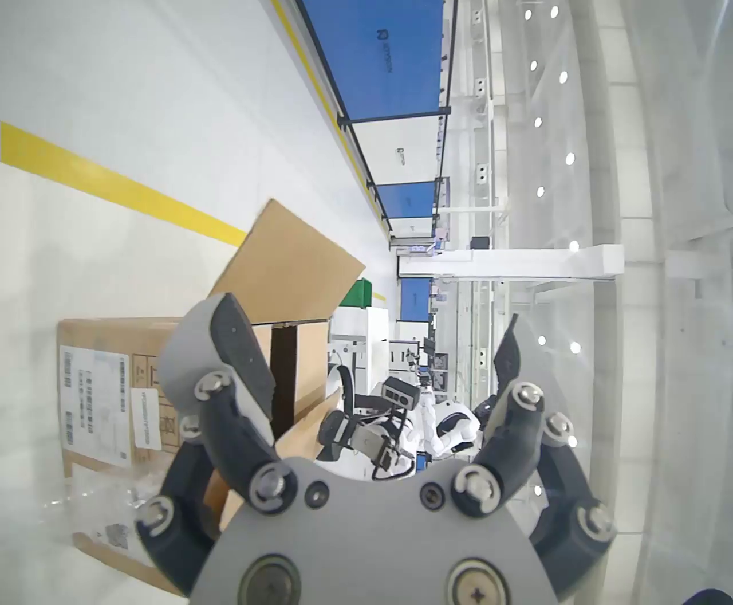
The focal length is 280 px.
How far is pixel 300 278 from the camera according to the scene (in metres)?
0.317

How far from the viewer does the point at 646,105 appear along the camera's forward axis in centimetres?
346.8

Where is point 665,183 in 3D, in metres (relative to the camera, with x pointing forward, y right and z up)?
(3.397, 3.998, 1.629)

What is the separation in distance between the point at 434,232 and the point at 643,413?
14.932ft

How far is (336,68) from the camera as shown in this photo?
7.261 feet

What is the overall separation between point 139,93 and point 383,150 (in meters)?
2.826

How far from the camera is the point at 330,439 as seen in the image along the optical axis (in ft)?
1.448

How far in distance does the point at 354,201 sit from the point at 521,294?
453.4 centimetres

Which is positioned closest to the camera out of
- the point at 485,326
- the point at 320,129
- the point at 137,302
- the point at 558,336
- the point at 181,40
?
the point at 137,302

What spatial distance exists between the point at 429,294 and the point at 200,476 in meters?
6.804

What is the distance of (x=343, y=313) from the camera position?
3.019m

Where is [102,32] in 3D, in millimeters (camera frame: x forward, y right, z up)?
(719, -836, 828)

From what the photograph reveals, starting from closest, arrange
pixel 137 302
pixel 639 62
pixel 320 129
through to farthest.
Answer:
1. pixel 137 302
2. pixel 320 129
3. pixel 639 62

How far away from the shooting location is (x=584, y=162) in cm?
435.5

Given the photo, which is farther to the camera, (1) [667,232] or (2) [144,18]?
(1) [667,232]

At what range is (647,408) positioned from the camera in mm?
3688

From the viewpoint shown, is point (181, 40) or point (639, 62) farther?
point (639, 62)

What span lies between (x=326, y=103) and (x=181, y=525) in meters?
3.127

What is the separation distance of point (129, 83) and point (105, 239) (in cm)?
100.4

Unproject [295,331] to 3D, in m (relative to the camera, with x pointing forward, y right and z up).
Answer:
(0.399, -0.114, -0.043)

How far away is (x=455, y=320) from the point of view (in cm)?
678.7

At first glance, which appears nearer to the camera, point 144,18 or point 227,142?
point 144,18

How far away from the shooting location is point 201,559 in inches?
2.27
